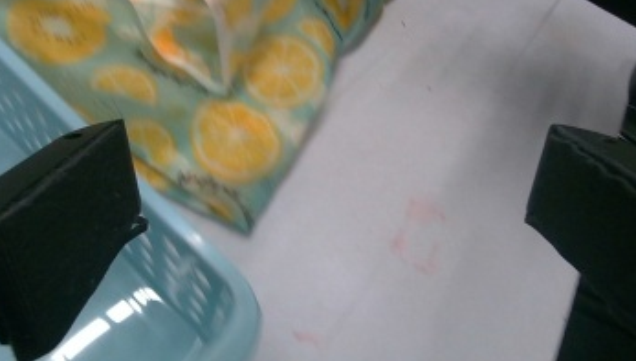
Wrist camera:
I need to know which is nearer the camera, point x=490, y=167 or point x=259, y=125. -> point x=259, y=125
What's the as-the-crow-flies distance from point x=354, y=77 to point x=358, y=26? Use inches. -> 1.7
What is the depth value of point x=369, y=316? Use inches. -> 8.5
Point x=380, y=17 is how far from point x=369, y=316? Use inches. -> 10.3
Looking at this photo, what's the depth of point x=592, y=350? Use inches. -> 9.4
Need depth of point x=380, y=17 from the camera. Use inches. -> 13.9
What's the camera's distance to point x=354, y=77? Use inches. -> 12.0
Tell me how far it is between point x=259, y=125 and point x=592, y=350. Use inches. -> 9.3
